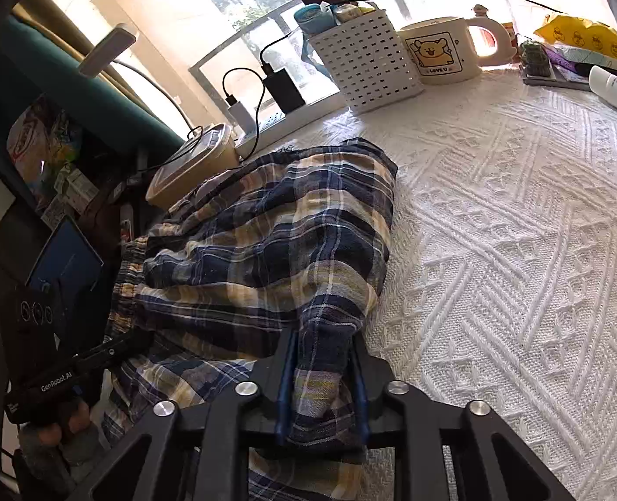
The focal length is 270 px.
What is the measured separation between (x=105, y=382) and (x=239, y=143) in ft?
1.285

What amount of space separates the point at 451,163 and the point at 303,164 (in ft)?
0.337

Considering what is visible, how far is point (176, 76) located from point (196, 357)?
7.046ft

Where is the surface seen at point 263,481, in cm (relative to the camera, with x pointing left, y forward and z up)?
(1.8, 7.1, -8.3)

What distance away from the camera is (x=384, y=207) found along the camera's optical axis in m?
0.143

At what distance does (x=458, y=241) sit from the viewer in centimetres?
12.5

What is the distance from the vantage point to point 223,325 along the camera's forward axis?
0.413ft

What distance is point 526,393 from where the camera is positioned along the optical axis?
6.5 centimetres

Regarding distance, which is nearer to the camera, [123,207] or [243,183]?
[243,183]

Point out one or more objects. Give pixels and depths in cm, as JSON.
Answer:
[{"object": "white textured bed cover", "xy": [520, 254], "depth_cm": 10.0}]

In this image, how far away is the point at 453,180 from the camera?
15.3 centimetres

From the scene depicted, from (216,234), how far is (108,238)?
1.460ft

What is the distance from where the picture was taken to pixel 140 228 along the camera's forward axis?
0.431 meters

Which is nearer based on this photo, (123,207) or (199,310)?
(199,310)

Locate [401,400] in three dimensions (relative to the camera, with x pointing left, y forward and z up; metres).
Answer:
(-0.026, 0.065, -0.042)

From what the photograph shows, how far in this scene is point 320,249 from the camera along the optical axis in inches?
4.47

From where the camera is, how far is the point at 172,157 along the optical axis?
413 mm

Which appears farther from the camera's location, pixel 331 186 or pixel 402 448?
pixel 331 186
